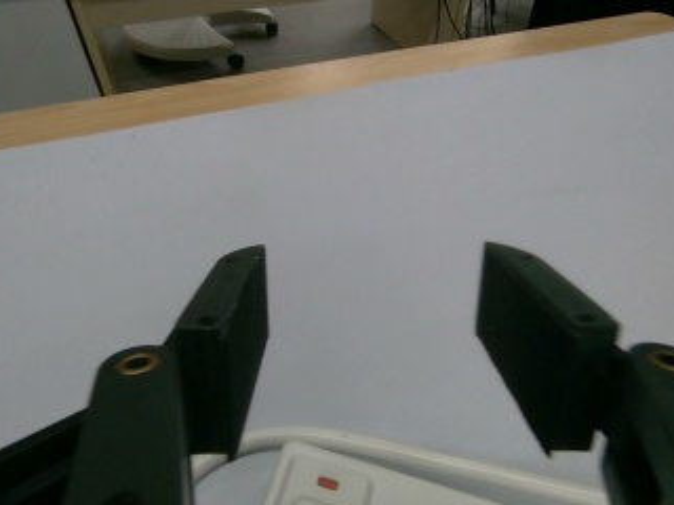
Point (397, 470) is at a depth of 6.8 inches.
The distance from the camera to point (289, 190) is 11.6 inches.
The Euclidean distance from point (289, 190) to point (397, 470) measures 7.1 inches.
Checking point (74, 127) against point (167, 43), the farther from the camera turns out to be point (167, 43).
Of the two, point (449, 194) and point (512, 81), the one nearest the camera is point (449, 194).
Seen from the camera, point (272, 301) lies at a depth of 9.2 inches.
